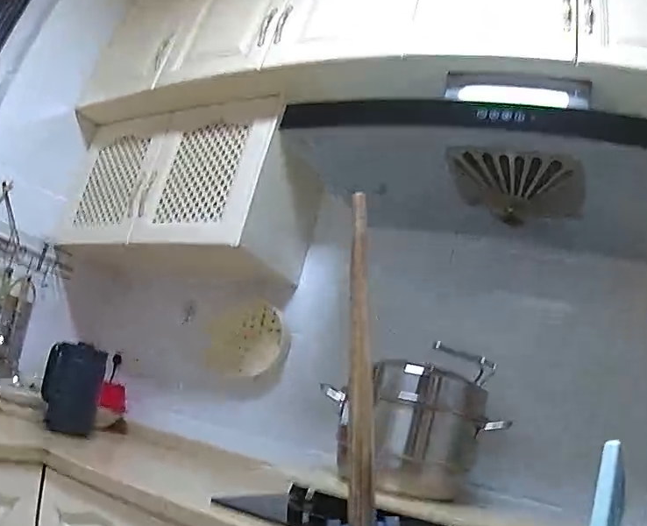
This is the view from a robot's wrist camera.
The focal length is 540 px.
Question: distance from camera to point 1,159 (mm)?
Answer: 1392 mm

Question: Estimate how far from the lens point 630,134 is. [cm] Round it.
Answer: 79 cm

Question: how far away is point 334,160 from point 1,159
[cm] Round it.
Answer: 100 cm

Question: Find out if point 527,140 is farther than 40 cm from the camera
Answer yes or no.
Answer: yes

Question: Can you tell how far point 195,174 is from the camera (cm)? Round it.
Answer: 140 cm

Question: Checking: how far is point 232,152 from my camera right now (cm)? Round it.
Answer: 136 cm

